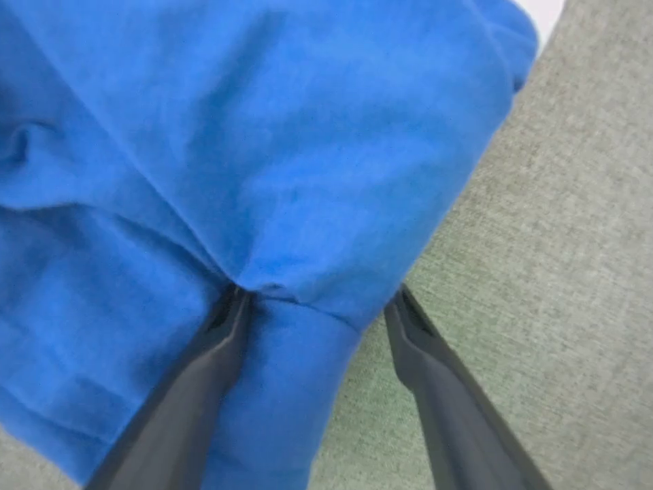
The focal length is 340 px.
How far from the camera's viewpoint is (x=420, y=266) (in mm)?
105

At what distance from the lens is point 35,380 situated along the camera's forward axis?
102 millimetres

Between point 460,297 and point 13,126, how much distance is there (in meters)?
0.15

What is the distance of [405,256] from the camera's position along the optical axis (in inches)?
3.75

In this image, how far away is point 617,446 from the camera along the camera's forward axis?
0.12 meters

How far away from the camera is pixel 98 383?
102mm

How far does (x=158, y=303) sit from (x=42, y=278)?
1.47 inches

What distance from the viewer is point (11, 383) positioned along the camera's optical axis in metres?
0.10

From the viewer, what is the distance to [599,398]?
0.12 meters

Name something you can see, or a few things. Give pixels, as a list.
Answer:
- shorts [225, 136]

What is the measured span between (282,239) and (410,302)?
4.0 cm

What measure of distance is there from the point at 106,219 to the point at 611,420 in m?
0.19

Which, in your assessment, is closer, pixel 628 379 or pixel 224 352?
pixel 224 352

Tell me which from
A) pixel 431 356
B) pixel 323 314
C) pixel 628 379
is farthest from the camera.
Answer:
pixel 628 379

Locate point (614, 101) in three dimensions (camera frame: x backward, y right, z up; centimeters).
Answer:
(-10.8, 9.4, 4.7)

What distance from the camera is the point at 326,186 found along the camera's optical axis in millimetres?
92

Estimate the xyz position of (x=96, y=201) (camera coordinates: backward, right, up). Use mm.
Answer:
(-99, -69, 13)

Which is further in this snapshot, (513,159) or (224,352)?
(513,159)
